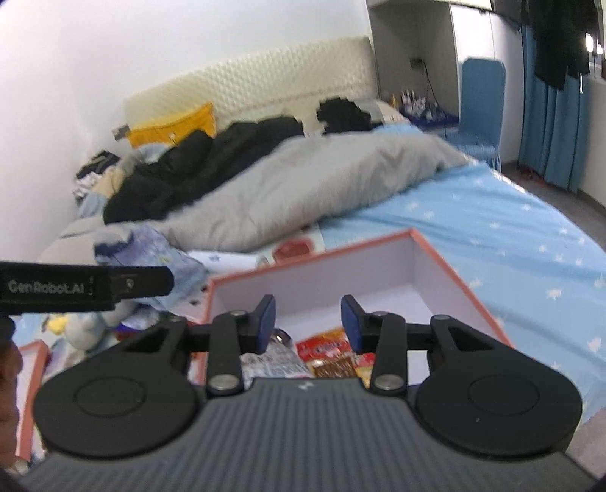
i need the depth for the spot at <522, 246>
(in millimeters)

I'd say 484 millimeters.

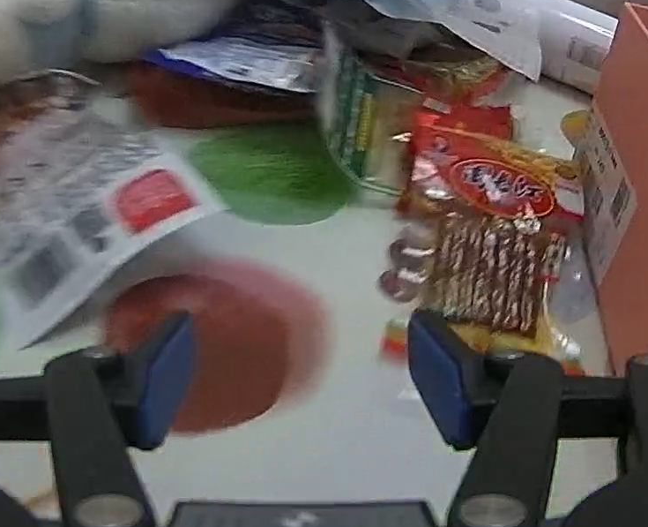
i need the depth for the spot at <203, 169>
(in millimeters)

I'd say 356 millimeters.

